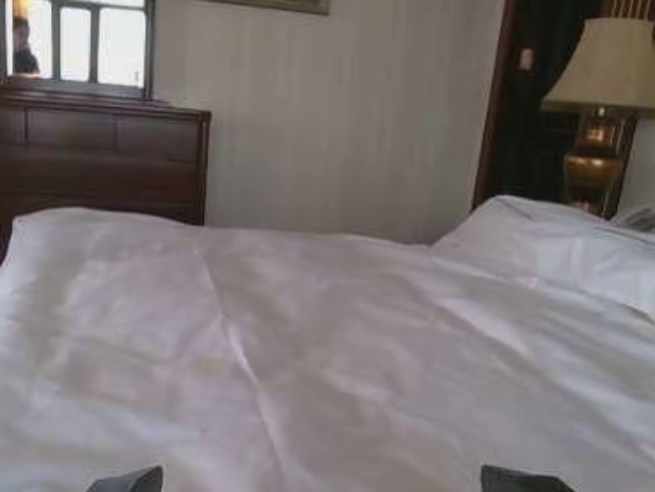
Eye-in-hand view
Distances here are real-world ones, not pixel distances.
pixel x=66, y=167–pixel x=506, y=61 distance ... 2.3 meters.
pixel x=66, y=167 distance from lens ... 2.9 meters.
camera depth of pixel x=87, y=164 ... 3.0 meters.
pixel x=467, y=84 z distance from camera ... 3.9 meters.
pixel x=87, y=164–pixel x=467, y=84 distance ... 2.1 meters.
estimated depth of pixel x=609, y=96 ... 2.5 meters.
